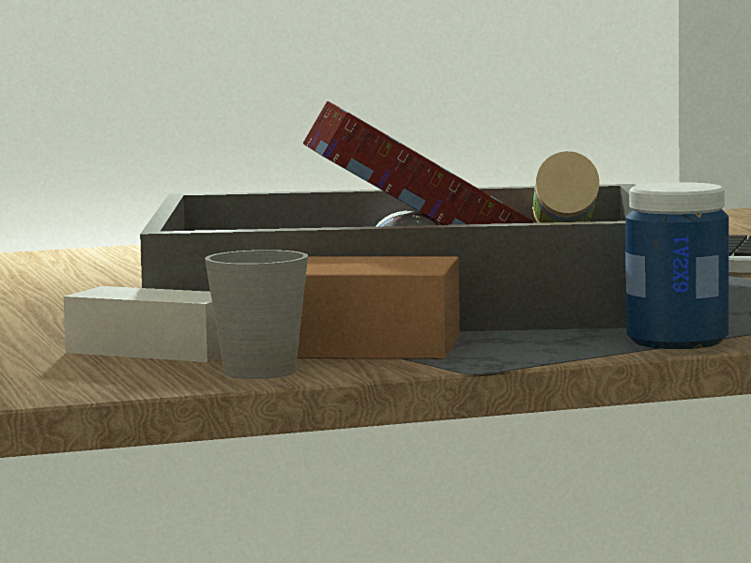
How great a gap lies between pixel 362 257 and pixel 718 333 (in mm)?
253

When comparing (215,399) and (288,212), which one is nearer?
(215,399)

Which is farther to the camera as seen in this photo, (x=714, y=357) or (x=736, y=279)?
(x=736, y=279)

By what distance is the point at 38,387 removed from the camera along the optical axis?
1.503 meters

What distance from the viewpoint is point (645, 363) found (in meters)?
1.551

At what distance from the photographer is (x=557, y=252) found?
1.666 metres

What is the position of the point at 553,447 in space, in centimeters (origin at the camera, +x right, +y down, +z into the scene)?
(37.5, 34.9, 495.7)

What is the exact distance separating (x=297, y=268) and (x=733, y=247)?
1.866ft

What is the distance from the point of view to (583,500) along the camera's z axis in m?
4.486

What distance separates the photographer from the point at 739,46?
6685 mm

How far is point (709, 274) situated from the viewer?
5.169ft

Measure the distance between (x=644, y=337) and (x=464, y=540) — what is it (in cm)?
265.4

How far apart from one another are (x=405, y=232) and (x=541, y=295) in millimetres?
107

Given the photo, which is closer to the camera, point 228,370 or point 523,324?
point 228,370

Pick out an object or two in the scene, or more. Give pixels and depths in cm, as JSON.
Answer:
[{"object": "bottle", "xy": [565, 189], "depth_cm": 176.8}]

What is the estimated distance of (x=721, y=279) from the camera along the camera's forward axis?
1584 mm

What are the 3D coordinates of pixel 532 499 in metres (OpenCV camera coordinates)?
(0.301, 0.418, 4.502)

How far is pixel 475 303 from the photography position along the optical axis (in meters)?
1.671
